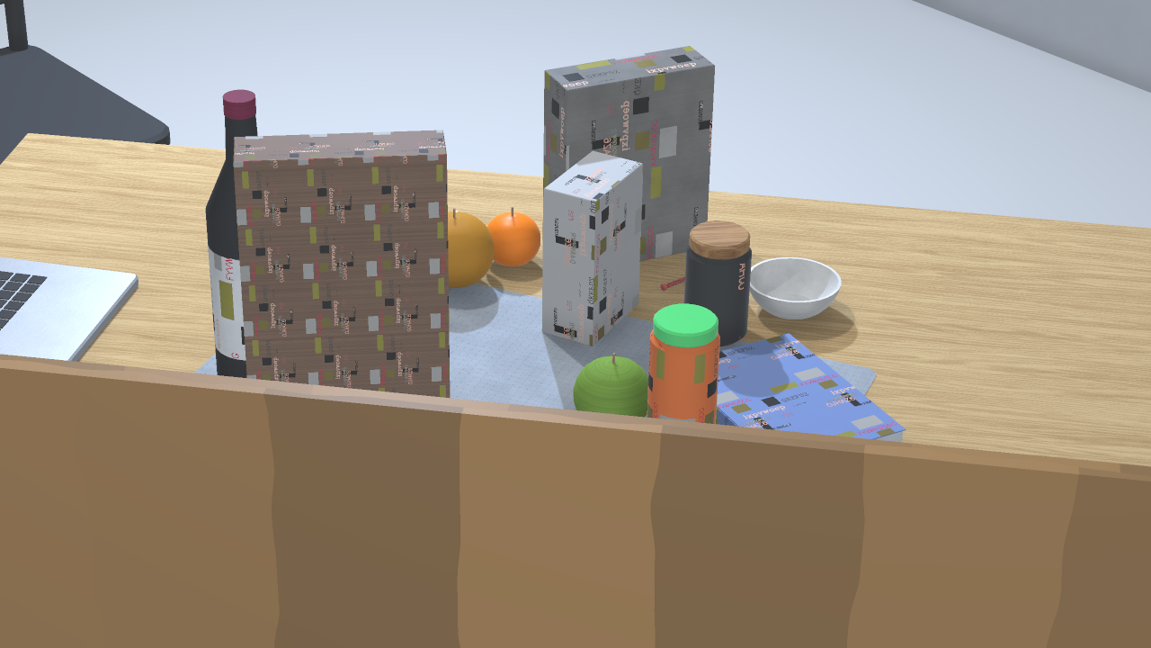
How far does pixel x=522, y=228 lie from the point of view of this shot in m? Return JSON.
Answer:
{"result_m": 2.45}
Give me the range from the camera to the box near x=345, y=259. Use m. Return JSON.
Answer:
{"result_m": 2.06}
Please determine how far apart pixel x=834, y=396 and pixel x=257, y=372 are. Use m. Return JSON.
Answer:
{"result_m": 0.55}
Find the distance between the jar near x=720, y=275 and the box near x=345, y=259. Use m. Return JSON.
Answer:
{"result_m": 0.42}
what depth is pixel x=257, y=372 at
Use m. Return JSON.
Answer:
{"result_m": 2.11}
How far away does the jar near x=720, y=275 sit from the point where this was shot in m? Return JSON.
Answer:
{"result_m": 2.29}
